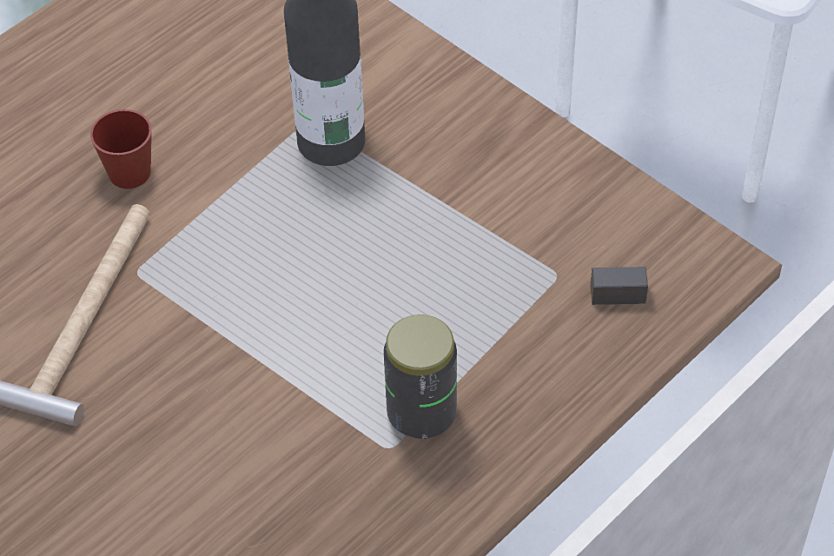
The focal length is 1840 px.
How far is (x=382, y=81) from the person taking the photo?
2.424m

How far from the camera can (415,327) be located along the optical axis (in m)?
2.005

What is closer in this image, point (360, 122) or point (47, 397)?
point (47, 397)

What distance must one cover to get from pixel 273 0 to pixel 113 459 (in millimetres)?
751

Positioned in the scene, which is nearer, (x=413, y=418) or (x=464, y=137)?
(x=413, y=418)

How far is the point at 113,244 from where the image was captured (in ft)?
7.324

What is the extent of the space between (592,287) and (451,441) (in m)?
0.265

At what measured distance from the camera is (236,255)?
88.54 inches

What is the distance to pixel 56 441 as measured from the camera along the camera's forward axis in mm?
2089

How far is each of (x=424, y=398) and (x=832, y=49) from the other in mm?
1715

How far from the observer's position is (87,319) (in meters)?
2.169

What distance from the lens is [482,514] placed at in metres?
2.022

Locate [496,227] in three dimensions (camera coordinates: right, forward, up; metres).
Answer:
(0.098, 2.270, 0.063)

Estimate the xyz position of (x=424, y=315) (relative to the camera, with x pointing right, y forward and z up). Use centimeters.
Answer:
(0.8, 201.5, -4.1)

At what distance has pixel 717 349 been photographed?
302.4 centimetres

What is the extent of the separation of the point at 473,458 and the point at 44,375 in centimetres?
50.2

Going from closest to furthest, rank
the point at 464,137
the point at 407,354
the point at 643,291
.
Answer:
1. the point at 407,354
2. the point at 643,291
3. the point at 464,137
